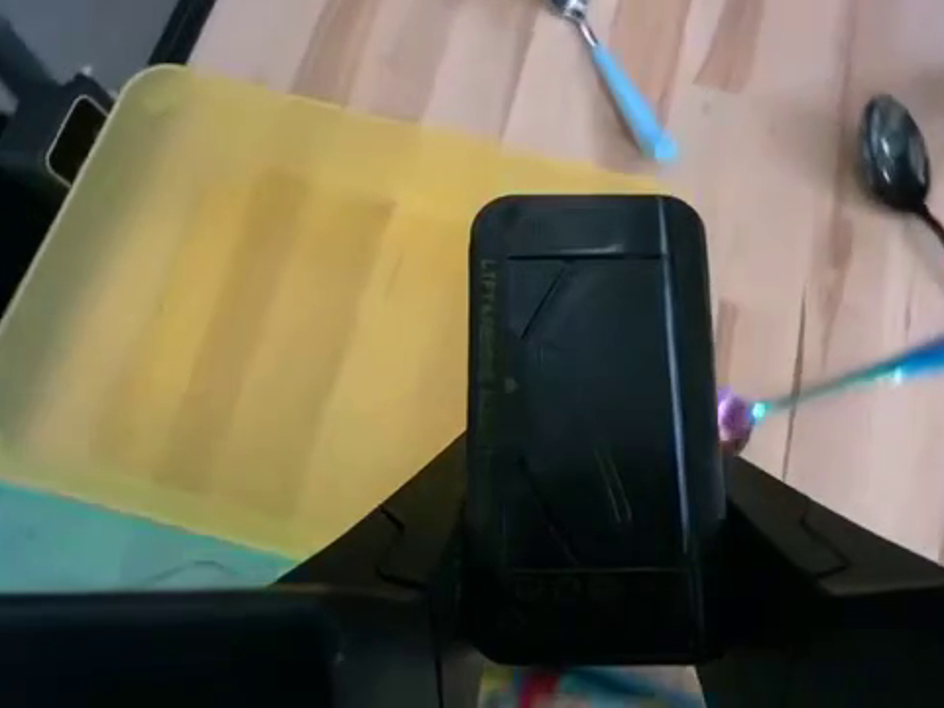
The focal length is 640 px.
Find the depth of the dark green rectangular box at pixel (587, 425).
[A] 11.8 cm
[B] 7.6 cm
[B] 7.6 cm

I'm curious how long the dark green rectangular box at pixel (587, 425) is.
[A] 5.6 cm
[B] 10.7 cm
[A] 5.6 cm

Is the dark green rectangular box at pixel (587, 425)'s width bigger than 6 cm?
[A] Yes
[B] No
[B] No

